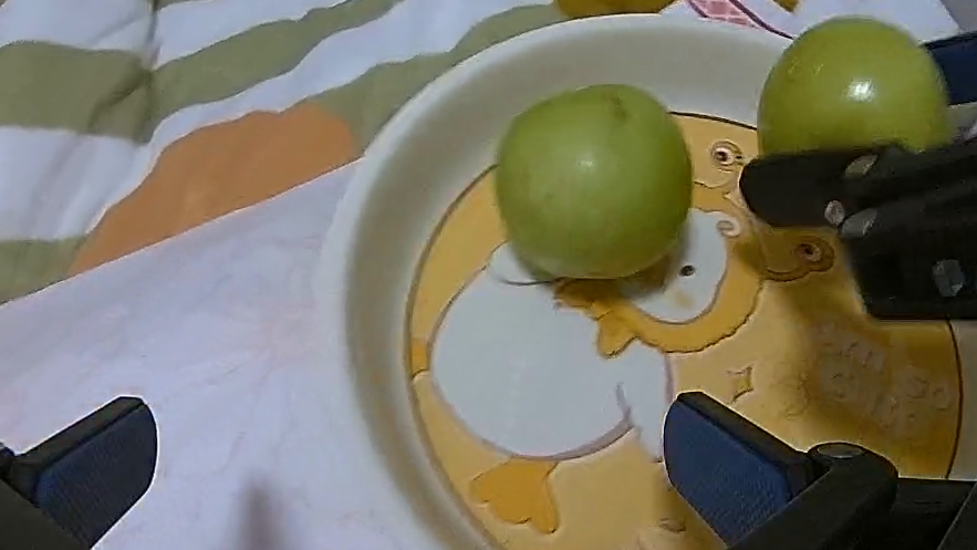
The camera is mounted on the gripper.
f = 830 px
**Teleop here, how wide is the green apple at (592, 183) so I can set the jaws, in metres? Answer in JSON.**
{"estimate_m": 0.051}

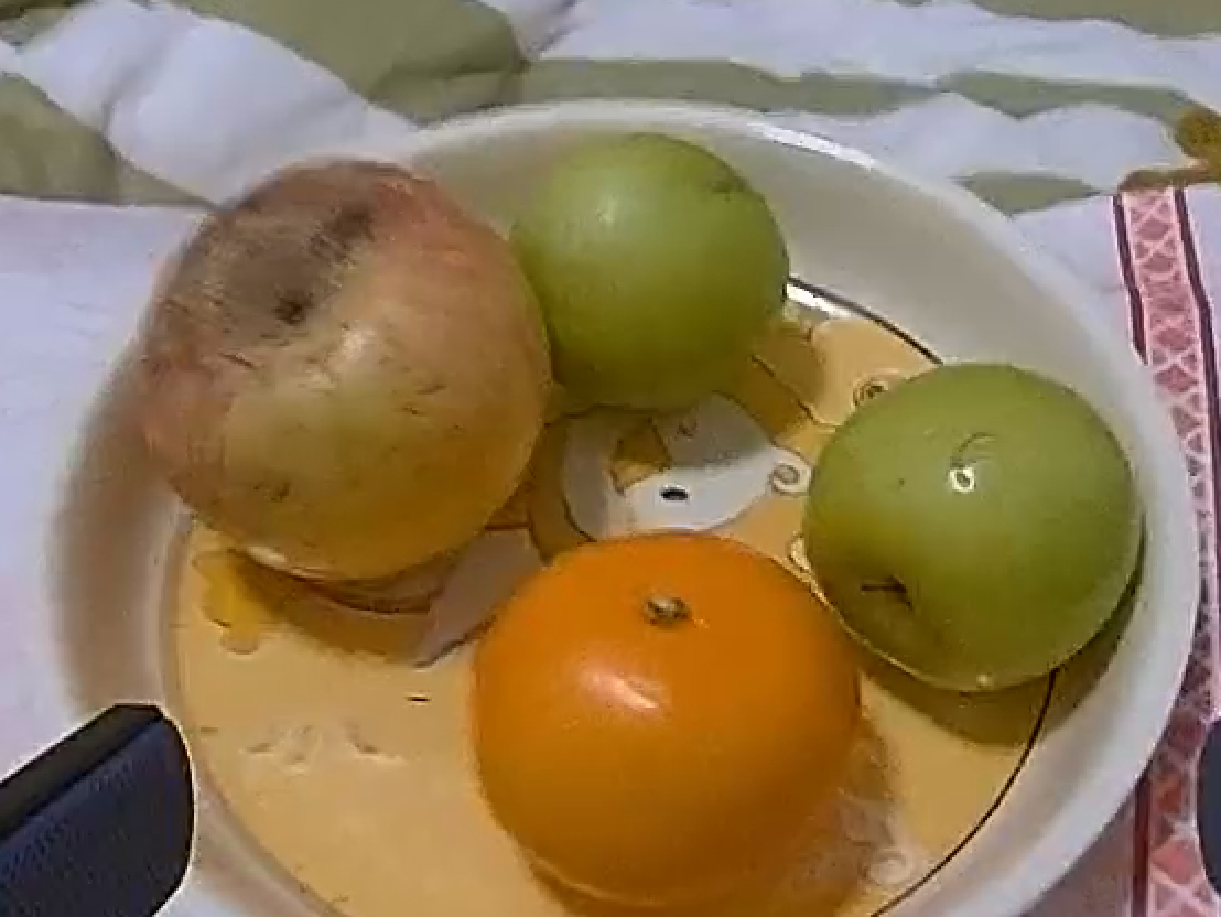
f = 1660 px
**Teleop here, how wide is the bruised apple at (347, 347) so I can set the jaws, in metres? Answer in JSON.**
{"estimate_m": 0.071}

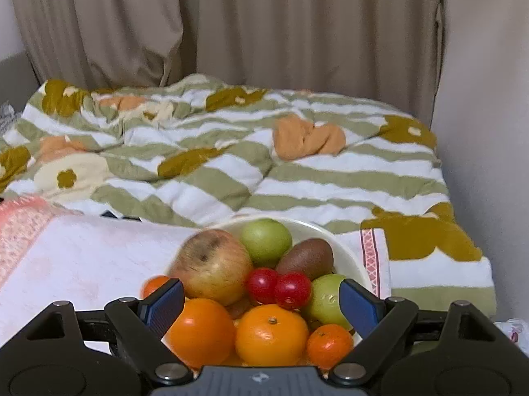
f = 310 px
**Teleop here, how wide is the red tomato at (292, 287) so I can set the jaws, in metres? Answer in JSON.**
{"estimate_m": 0.029}

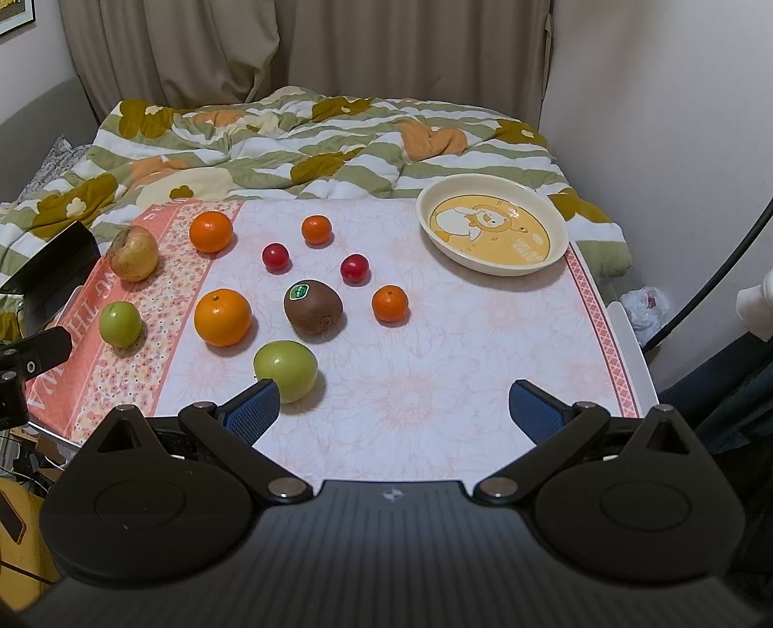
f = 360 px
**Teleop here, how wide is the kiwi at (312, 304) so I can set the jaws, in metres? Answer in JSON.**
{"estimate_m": 0.052}

